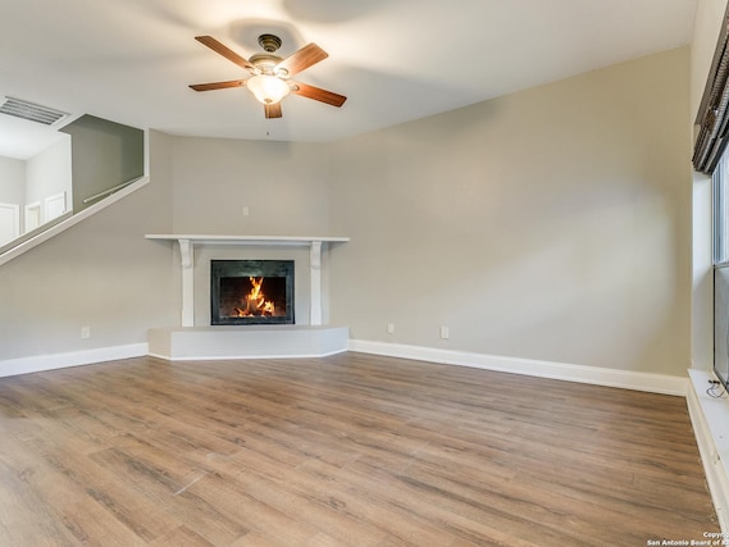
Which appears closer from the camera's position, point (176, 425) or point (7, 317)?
point (176, 425)

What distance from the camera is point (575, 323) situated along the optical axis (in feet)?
11.4

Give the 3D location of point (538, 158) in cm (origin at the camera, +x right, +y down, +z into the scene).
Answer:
(160, -106, 368)

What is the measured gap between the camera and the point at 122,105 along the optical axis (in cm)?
390

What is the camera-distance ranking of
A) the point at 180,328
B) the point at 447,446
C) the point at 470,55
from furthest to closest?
the point at 180,328 > the point at 470,55 > the point at 447,446

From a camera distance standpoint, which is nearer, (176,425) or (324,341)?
(176,425)

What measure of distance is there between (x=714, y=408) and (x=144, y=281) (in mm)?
5112

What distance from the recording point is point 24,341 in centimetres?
368

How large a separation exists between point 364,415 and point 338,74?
2.77 metres

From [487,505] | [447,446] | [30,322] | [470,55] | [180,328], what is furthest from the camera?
[180,328]

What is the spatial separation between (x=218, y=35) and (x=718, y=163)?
11.4 feet

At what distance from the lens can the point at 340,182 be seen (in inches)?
199

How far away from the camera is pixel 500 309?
3871 millimetres

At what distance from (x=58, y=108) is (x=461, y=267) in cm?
457

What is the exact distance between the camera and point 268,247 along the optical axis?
4976mm

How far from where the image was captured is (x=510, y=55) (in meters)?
3.12

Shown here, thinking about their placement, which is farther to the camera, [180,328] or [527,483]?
[180,328]

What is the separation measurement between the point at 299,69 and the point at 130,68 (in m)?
1.62

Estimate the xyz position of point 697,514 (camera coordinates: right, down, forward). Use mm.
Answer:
(1300, 943, 1591)

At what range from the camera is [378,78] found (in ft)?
11.3

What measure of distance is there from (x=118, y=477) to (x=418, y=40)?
3252mm

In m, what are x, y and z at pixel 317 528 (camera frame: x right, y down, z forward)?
(-0.18, 0.95, 1.45)

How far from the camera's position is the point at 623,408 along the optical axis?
9.18 feet
